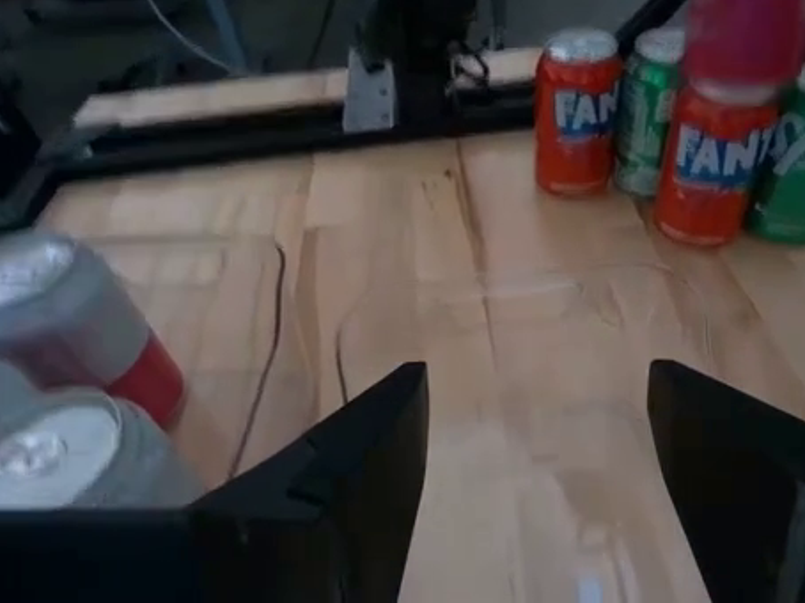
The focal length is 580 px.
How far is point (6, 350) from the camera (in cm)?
26.8
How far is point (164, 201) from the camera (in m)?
0.526
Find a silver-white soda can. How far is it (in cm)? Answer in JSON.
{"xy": [82, 454], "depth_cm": 20.4}
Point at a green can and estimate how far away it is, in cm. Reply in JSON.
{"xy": [649, 82], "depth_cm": 41.2}
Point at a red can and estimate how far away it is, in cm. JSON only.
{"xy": [578, 62], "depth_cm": 41.2}
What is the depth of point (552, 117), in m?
0.443
